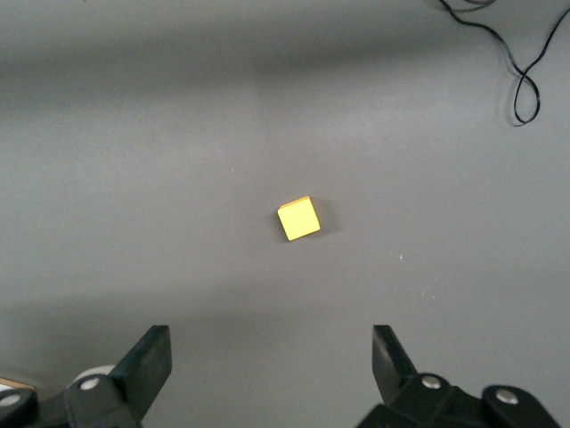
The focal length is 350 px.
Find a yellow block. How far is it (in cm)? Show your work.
Location: (297, 214)
Edge pixels: (292, 201), (305, 234)
Size in the image = sqrt((305 - 292)**2 + (234 - 201)**2) = 35 px
Actual size ~ 5.3 cm
Depth = focal length * actual size / size in the image = 350 * 5.3 / 35 = 53.0 cm
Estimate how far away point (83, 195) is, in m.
0.585
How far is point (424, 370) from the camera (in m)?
0.589
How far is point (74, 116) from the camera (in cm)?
56.9
